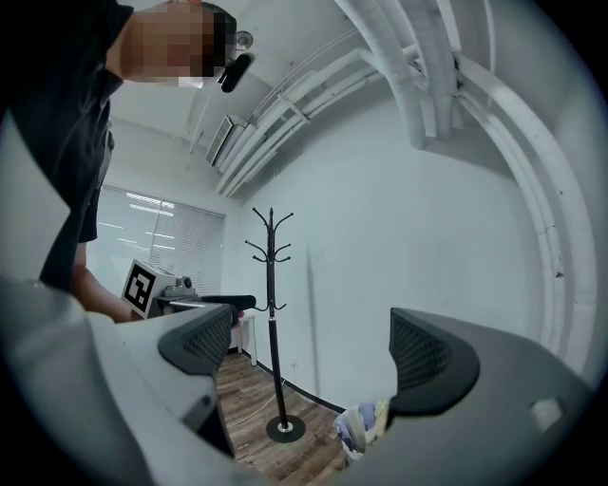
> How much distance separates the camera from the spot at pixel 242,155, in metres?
It's 1.632 metres away.
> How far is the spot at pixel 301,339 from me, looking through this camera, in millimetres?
Close to 1158 millimetres.
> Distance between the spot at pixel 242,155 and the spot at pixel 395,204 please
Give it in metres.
The distance is about 1.841 metres.
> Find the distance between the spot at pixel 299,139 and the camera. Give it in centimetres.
I'd estimate 172.3 centimetres.
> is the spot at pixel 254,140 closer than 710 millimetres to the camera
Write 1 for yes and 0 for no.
0
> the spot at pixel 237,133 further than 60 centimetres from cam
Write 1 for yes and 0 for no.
1
